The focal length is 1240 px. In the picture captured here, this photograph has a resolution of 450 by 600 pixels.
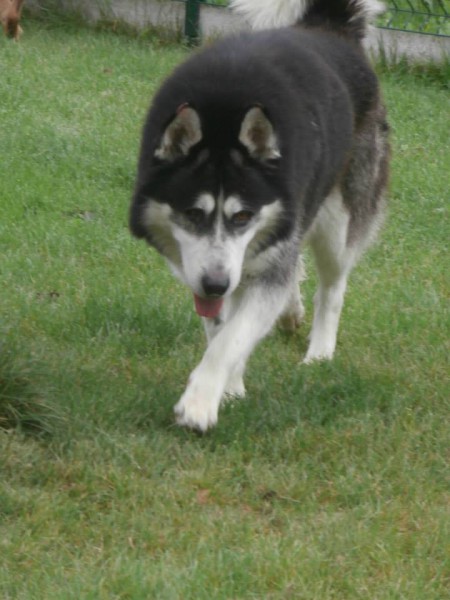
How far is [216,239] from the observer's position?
14.0 ft

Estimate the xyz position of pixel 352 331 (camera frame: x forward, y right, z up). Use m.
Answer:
(5.78, 0.60, -0.15)

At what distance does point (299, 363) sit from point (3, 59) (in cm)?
556

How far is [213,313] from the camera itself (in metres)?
4.52

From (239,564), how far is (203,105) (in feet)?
5.46

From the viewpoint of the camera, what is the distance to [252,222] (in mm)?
4359

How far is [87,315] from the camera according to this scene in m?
5.39

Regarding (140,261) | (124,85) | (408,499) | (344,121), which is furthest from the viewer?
(124,85)

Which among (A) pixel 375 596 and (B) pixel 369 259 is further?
(B) pixel 369 259

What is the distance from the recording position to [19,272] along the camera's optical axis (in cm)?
585

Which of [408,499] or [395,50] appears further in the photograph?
[395,50]

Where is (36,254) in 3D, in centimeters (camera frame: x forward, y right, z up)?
(613, -93, 23)

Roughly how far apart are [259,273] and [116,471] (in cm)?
106

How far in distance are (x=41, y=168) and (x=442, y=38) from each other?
4718mm

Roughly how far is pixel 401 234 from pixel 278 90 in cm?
273

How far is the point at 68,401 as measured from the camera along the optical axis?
14.4ft

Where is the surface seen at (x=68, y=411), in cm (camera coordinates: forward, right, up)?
(429, -54, -39)

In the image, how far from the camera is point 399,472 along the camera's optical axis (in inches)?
162

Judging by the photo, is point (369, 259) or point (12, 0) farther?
point (12, 0)

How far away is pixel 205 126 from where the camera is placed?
4.27 m

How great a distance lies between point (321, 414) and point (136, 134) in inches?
161

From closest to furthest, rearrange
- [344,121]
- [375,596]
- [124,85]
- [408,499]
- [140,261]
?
[375,596]
[408,499]
[344,121]
[140,261]
[124,85]

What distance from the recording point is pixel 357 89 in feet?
17.9
